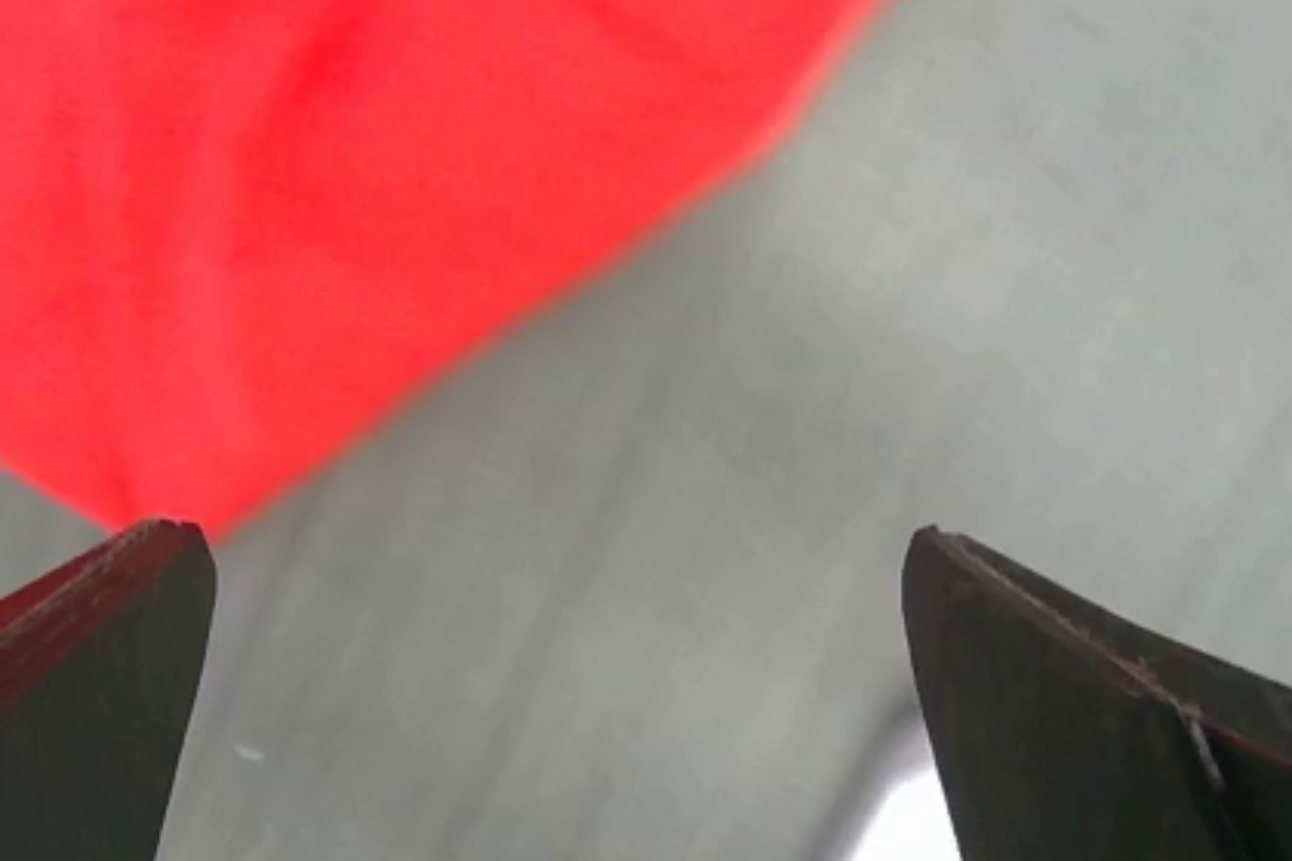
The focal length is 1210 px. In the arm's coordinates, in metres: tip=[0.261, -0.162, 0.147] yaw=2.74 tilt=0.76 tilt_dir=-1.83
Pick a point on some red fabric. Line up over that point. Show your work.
Red fabric: at (130, 50)
Going straight down, the gripper lands at: (637, 411)
Error right in the picture ≈ -0.107 m
Error up in the picture ≈ 0.078 m
Picture right, in the arm's axes = (cos(yaw), sin(yaw)) = (cos(2.74), sin(2.74)) = (-0.920, 0.391)
Picture up, in the arm's axes = (-sin(yaw), cos(yaw)) = (-0.391, -0.920)
Move = error right × picture right + error up × picture up = -0.107 × (-0.920, 0.391) + 0.078 × (-0.391, -0.920) = (0.068, -0.114) m
Target = tip + move = (0.261, -0.162) + (0.068, -0.114) = (0.329, -0.276) m
Length of the move = √(0.068² + (-0.114)²) = 0.133 m
Lined up before moving (within 0.02 m)? 0.133 ≥ 0.02, so no
